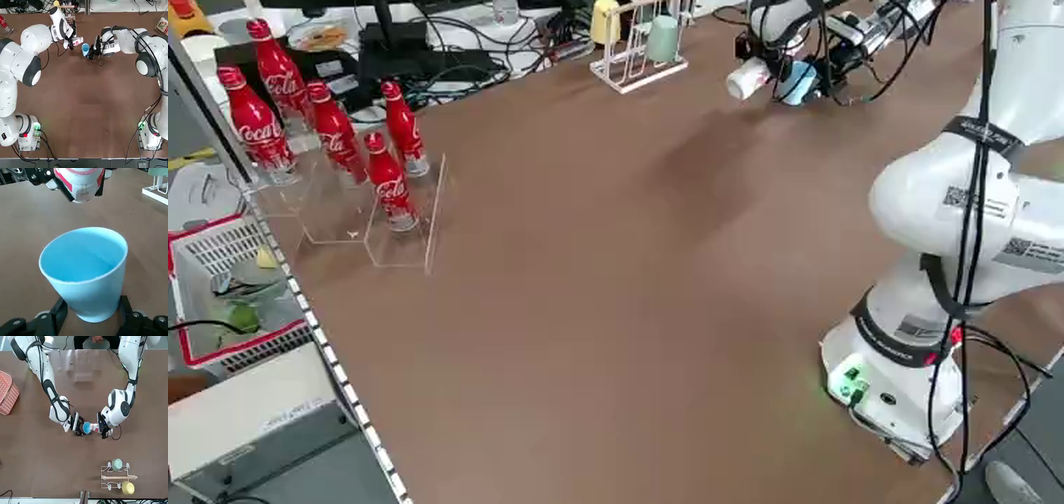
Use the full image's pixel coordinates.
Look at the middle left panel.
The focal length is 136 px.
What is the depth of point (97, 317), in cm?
14.2
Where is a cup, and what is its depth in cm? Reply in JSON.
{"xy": [84, 273], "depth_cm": 17.1}
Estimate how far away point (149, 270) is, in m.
0.199
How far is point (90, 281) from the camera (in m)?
0.093
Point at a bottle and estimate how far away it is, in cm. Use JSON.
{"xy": [79, 181], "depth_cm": 15.3}
